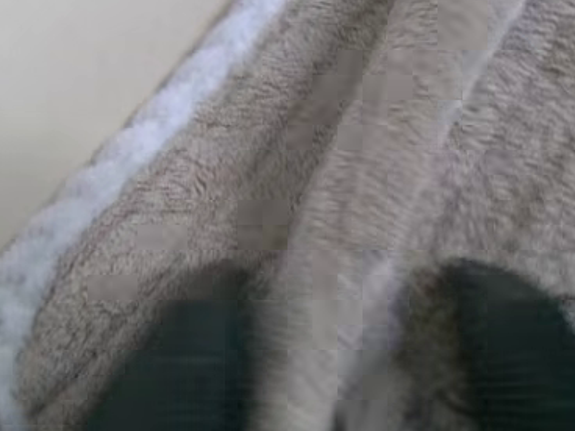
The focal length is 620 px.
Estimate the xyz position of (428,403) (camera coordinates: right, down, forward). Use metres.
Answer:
(0.020, 0.027, 0.089)

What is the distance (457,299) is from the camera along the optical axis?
0.090m

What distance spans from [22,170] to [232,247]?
0.037m

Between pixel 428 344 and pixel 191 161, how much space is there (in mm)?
51

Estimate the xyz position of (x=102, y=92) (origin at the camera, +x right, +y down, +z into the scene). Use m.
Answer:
(-0.032, -0.021, 0.107)

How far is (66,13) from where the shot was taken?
118 mm

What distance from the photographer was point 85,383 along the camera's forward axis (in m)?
0.091

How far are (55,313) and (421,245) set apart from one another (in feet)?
0.195

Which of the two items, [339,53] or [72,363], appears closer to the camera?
[72,363]

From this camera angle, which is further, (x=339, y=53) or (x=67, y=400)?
(x=339, y=53)

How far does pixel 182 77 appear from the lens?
11.7 centimetres

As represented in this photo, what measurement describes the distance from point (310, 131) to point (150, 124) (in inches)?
1.15

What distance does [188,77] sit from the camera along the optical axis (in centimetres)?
11.7

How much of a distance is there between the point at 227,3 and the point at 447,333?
0.073m

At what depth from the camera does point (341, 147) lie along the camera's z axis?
10.1cm

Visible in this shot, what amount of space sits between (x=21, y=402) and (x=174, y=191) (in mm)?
42

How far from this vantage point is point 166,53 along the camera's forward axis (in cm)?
11.4

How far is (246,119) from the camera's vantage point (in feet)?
0.374

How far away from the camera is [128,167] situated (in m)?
0.110

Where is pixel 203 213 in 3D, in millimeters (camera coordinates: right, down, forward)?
(-14, 0, 106)
